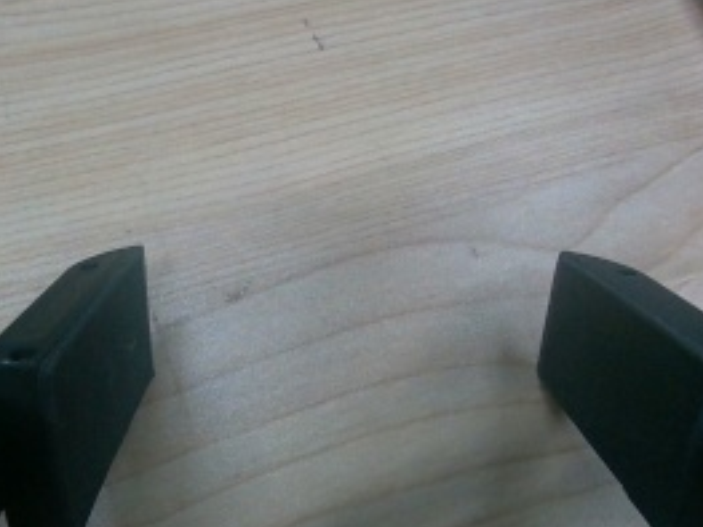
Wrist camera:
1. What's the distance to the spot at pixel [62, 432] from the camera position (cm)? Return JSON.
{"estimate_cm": 6}
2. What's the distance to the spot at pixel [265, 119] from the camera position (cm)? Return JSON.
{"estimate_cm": 13}
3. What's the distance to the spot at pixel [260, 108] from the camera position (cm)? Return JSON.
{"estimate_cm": 13}
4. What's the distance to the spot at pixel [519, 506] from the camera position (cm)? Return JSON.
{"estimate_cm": 10}
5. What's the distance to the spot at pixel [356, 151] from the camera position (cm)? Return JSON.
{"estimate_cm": 13}
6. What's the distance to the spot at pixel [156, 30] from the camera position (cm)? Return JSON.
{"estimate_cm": 14}
